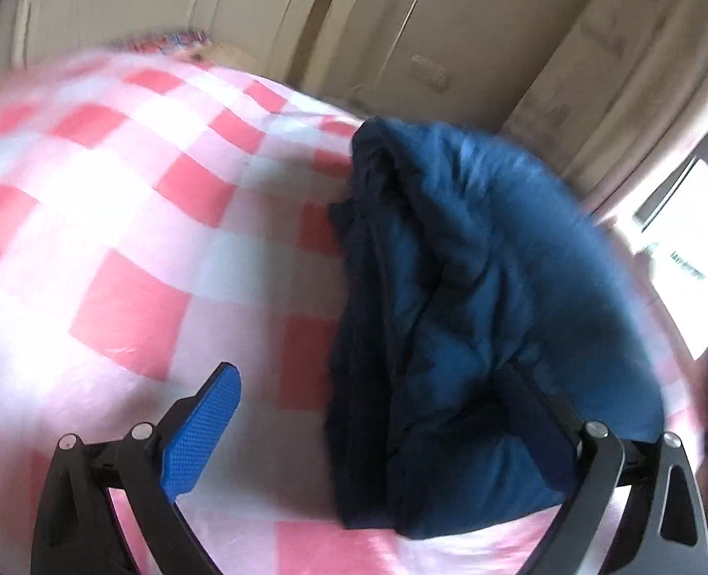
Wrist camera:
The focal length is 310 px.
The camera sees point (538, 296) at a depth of 12cm.
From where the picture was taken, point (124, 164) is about 16cm away.
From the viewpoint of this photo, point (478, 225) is 14cm away.
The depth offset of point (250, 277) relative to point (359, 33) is -63cm.
